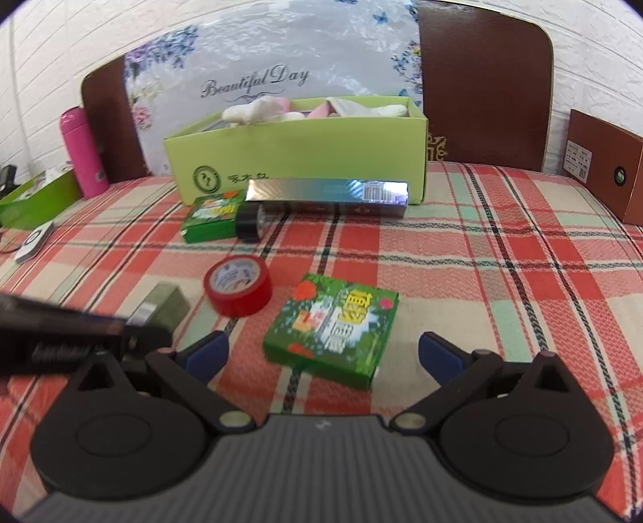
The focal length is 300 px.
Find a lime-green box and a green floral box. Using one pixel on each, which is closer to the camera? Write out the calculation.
Lime-green box: pixel (356, 147), depth ≈ 25.6 cm
Green floral box: pixel (331, 331), depth ≈ 15.4 cm
Comparison: 15.4 < 25.6
Answer: green floral box
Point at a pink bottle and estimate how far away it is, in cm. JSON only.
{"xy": [85, 147], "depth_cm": 41.4}
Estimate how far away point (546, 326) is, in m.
0.16
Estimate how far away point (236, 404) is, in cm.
14.0
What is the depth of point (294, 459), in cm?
4.5
